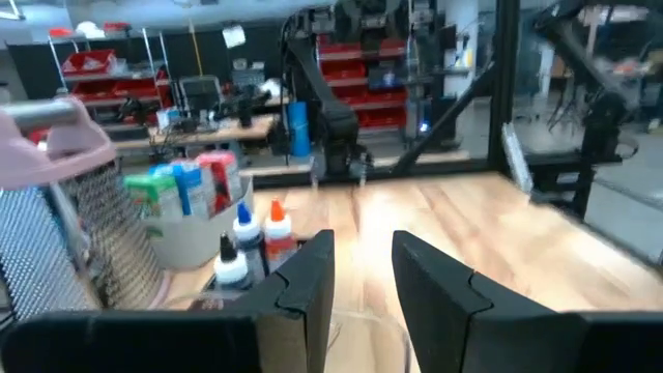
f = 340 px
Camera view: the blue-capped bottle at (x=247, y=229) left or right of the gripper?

left

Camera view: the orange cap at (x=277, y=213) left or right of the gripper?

left

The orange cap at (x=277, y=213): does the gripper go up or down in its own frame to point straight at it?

down

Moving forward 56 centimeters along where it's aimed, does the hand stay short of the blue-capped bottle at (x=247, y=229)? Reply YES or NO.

NO

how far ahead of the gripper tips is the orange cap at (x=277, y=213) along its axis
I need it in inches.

9.3 inches

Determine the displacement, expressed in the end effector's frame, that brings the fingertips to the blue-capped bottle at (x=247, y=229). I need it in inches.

left 4.2 inches, down 4.3 inches, forward 9.1 inches

